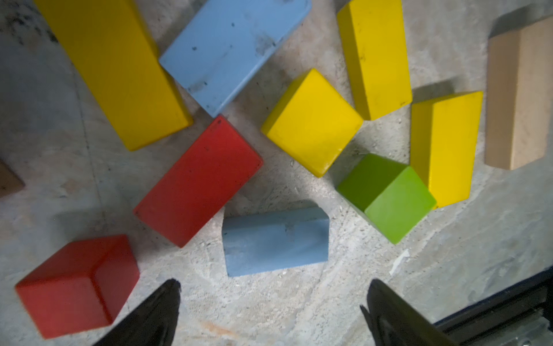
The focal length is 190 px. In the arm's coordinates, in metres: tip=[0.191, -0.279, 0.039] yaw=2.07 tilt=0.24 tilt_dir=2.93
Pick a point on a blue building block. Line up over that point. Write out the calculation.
Blue building block: at (274, 241)
Spot straight below the gripper: (268, 260)
Gap right in the image ≈ 0.004 m
Gap up in the image ≈ 0.011 m
Image right, in the arm's axes = (cos(yaw), sin(yaw)) = (cos(2.07), sin(2.07)) = (-0.479, 0.878)
Image up, in the arm's axes = (-sin(yaw), cos(yaw)) = (-0.878, -0.479)
Move = gap right × image right + gap up × image up = 0.004 × (-0.479, 0.878) + 0.011 × (-0.878, -0.479) = (-0.012, -0.002) m
Target = tip + move = (0.191, -0.279) + (-0.012, -0.002) = (0.179, -0.281) m
Distance to move = √((-0.012)² + (-0.002)²) = 0.012 m
Lined up before moving (within 0.02 m)? 0.012 < 0.02, so yes
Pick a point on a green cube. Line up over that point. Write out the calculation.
Green cube: at (389, 197)
Spot straight below the gripper: (268, 260)
Gap right in the image ≈ 0.059 m
Gap up in the image ≈ 0.039 m
Image right, in the arm's axes = (cos(yaw), sin(yaw)) = (cos(2.07), sin(2.07)) = (-0.479, 0.878)
Image up, in the arm's axes = (-sin(yaw), cos(yaw)) = (-0.878, -0.479)
Move = gap right × image right + gap up × image up = 0.059 × (-0.479, 0.878) + 0.039 × (-0.878, -0.479) = (-0.063, 0.033) m
Target = tip + move = (0.191, -0.279) + (-0.063, 0.033) = (0.128, -0.246) m
Distance to move = √((-0.063)² + 0.033²) = 0.071 m
Lined up before moving (within 0.02 m)? 0.071 ≥ 0.02, so no
